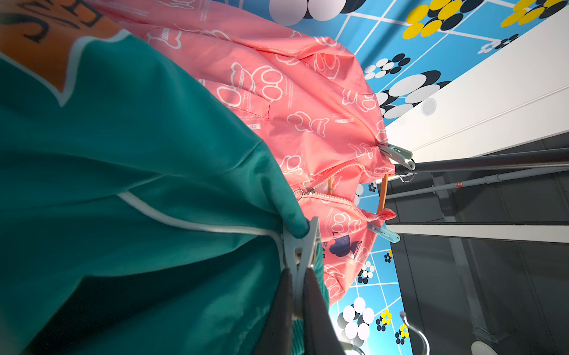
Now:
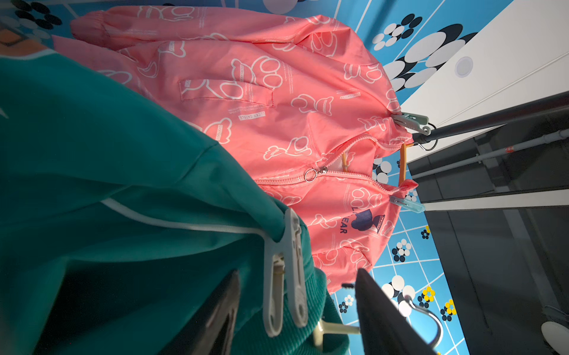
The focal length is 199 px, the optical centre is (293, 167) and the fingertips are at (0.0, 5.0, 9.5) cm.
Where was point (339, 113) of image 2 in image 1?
[332, 136]
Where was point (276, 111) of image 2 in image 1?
[272, 124]
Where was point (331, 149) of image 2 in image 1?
[320, 171]
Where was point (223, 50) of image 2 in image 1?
[224, 51]
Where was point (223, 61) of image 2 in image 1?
[223, 63]
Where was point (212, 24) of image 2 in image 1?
[215, 21]
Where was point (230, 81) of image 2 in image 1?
[228, 86]
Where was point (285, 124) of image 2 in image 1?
[279, 140]
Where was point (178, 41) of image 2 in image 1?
[174, 30]
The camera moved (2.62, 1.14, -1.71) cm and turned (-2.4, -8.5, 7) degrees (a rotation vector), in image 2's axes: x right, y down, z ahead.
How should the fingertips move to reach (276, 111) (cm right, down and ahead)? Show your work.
In image 1: (272, 124)
Lens distortion: small
With the camera's turn undone = (272, 124) rotated by (2.4, 8.5, -7) degrees = (296, 117)
Parallax in x = 296 - 276 = 20 px
Pixels from centre = 296 - 293 = 3 px
Depth = (focal length × move right - pixels from centre × move ahead) / parallax = (199 × 2.62 - 3 × (-1.71)) / 20 = (521.38 - (-5.13)) / 20 = 526.51 / 20 = 26.3 cm
Right of the camera ≈ -2.2 cm
Down from the camera ≈ -6.9 cm
From the fingertips = (right, down, depth) - fingertips = (-2.2, -6.9, 26.3) - (0.0, 5.0, 9.5) = (-2.2, -11.9, 16.8) cm
If I closed now, would that point be between the fingertips? no
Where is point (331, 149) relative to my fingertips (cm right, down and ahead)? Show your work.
In image 1: (320, 171)
Lens distortion: small
With the camera's turn undone = (320, 171) rotated by (2.4, 8.5, -7) degrees = (351, 157)
Parallax in x = 351 - 331 = 20 px
Pixels from centre = 351 - 293 = 58 px
Depth = (focal length × move right - pixels from centre × move ahead) / parallax = (199 × 2.62 - 58 × (-1.71)) / 20 = (521.38 - (-99.18)) / 20 = 620.56 / 20 = 31.0 cm
Right of the camera ≈ 5.8 cm
Down from the camera ≈ -2.5 cm
From the fingertips = (right, down, depth) - fingertips = (5.8, -2.5, 31.0) - (0.0, 5.0, 9.5) = (5.8, -7.5, 21.5) cm
If I closed now, would that point be between the fingertips? no
